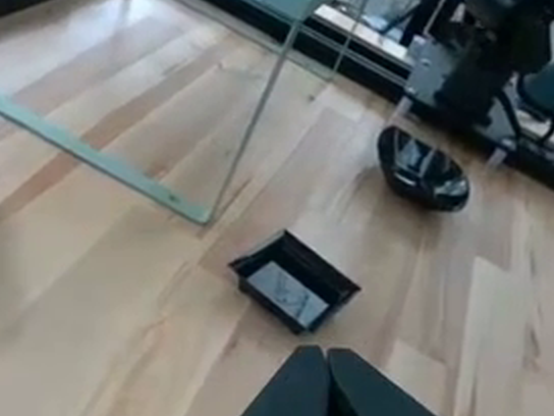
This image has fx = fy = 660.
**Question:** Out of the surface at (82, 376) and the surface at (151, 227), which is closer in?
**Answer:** The surface at (82, 376)

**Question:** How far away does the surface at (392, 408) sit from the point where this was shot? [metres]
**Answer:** 0.080 metres

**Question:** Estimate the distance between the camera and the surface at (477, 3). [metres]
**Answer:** 0.643 metres

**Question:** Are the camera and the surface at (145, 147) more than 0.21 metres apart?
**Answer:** Yes

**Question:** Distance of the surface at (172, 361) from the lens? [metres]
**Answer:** 0.320 metres

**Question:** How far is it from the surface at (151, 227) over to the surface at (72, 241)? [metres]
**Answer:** 0.052 metres

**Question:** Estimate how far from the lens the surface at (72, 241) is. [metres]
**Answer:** 0.359 metres

